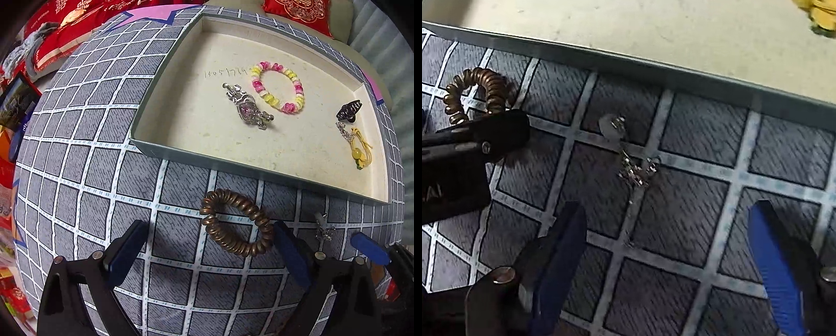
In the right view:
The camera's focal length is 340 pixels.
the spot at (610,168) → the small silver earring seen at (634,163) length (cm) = 1
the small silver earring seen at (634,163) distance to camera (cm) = 15
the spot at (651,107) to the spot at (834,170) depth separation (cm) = 3
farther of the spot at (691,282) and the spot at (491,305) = spot at (691,282)
